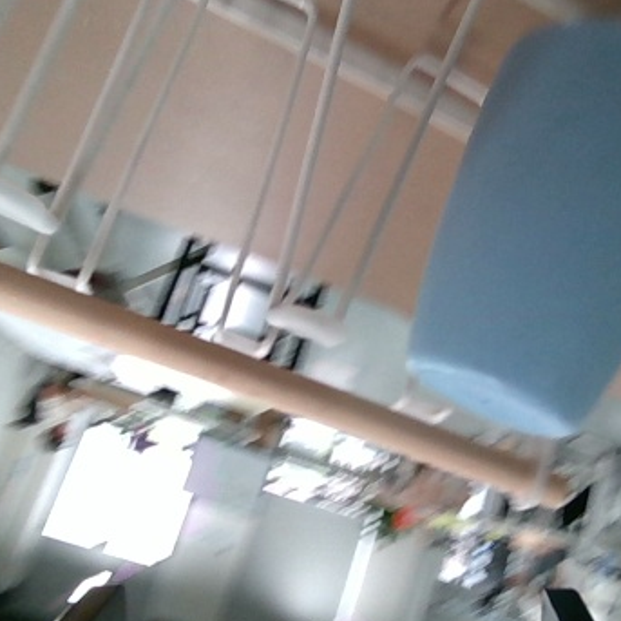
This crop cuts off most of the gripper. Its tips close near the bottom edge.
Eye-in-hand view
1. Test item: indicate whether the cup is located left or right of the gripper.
right
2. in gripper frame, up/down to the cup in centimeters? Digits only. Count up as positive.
+8.8
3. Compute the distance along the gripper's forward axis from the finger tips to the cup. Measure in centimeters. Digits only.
2.6
